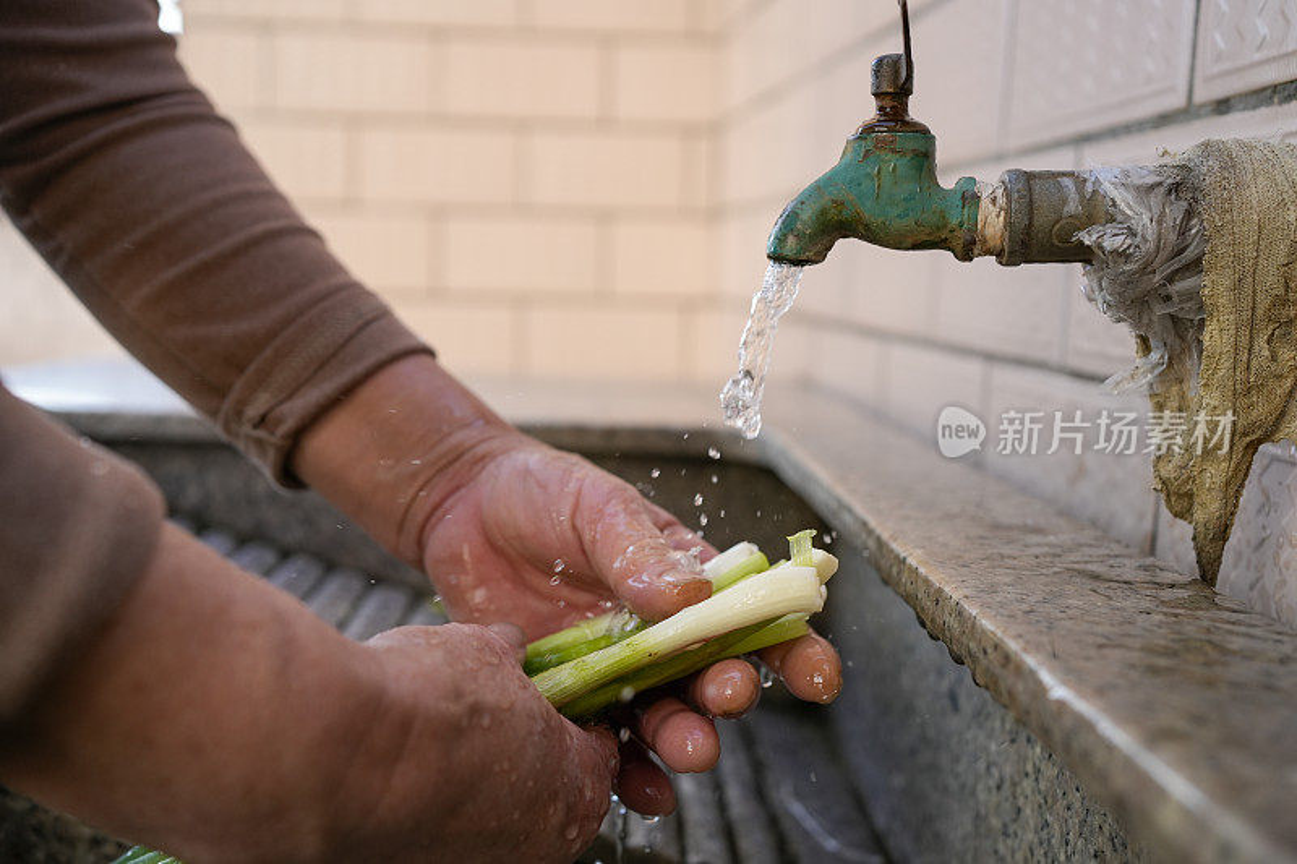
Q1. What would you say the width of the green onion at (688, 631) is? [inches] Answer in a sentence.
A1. Side to side, the width of the green onion at (688, 631) is about 0.5 inches.

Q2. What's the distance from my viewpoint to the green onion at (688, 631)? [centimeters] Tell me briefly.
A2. The green onion at (688, 631) sits 63.5 centimeters from the camera.

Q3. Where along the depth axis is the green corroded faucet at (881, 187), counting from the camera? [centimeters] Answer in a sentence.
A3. The green corroded faucet at (881, 187) appears at a camera distance of 59.5 centimeters.

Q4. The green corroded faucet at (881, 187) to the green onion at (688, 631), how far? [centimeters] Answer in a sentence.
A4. The direct distance between the green corroded faucet at (881, 187) and the green onion at (688, 631) works out to 17.9 centimeters.

